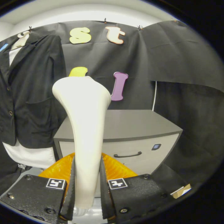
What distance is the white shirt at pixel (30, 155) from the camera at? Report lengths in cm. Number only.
31.3
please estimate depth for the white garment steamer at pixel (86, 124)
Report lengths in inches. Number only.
4.8
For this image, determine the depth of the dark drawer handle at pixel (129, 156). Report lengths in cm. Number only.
34.2
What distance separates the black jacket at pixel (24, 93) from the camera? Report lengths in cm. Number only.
26.9
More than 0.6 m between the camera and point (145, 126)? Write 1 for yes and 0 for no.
0
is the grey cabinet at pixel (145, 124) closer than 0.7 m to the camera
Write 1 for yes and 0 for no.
1
